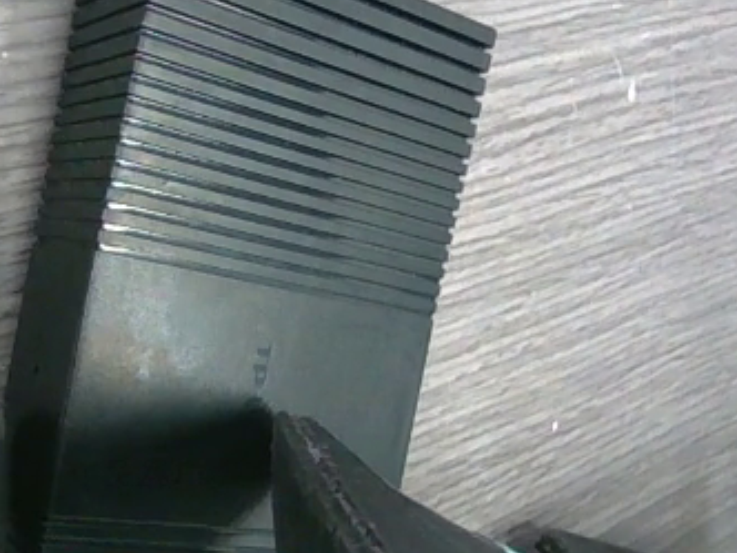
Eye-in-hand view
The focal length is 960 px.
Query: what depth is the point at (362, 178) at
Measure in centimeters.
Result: 15.6 cm.
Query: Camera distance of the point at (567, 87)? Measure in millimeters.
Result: 224 mm.
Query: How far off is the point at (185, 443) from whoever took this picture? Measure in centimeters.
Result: 13.9 cm.
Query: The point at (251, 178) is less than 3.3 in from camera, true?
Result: No.
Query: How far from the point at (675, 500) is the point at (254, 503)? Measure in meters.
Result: 0.149 m.
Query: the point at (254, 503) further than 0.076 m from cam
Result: Yes.
